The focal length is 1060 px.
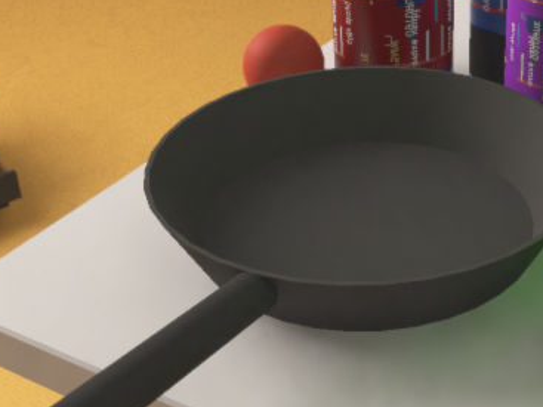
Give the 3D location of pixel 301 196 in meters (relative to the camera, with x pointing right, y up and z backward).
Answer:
(0.018, 0.004, -0.625)

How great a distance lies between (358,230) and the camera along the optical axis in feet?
1.933

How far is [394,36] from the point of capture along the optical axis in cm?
68.9

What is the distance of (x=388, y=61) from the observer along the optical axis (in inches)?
27.51

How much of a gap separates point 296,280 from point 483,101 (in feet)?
0.734

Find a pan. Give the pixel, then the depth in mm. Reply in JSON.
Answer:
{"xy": [317, 213], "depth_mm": 607}

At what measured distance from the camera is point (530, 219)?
1.918ft

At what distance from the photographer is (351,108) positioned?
677 millimetres

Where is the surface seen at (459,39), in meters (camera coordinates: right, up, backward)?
(0.147, 0.128, -0.819)

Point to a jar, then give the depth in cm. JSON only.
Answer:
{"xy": [392, 2], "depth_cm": 67.7}

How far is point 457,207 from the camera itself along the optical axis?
1.971ft

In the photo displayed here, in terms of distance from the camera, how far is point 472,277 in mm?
487

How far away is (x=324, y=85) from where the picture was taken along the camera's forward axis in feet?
2.219
